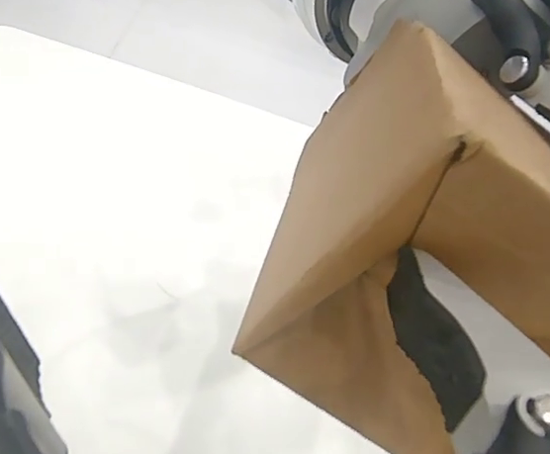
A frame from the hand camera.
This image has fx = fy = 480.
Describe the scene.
A brown cardboard box is tilted on the right side of the view, above a bright white surface. Grey and black mechanical parts are visible around it at the top right and bottom right, and another dark part shows at the lower left edge. A pale tiled floor is visible beyond the white surface.

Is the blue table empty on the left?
The table is white, not blue.

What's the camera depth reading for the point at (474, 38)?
around 14.7 cm

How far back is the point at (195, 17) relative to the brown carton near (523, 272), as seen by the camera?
around 210.8 cm

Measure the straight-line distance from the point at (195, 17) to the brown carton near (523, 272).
around 237.6 cm

